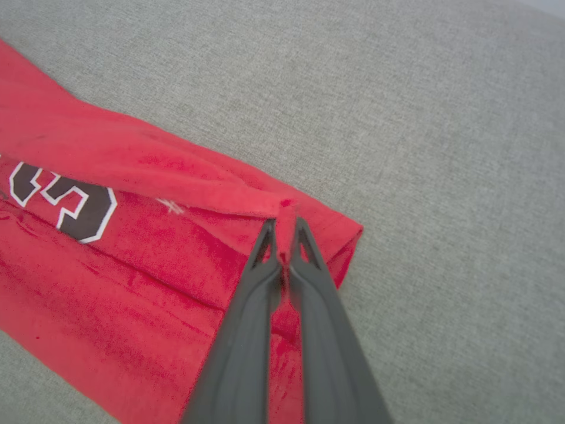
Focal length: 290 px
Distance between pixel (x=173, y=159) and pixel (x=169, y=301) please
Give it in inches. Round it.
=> 3
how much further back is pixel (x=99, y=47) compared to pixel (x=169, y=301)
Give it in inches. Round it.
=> 2
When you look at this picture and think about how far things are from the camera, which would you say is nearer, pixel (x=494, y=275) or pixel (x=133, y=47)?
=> pixel (x=494, y=275)
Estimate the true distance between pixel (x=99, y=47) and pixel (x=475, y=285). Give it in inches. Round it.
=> 12
